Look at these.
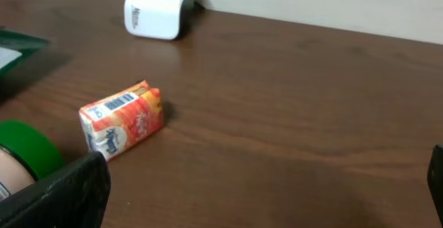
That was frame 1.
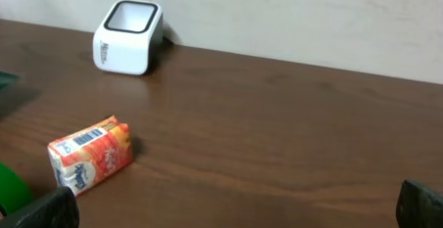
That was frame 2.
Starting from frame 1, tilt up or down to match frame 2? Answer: up
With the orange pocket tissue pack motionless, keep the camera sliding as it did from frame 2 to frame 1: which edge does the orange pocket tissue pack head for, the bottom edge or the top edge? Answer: the top edge
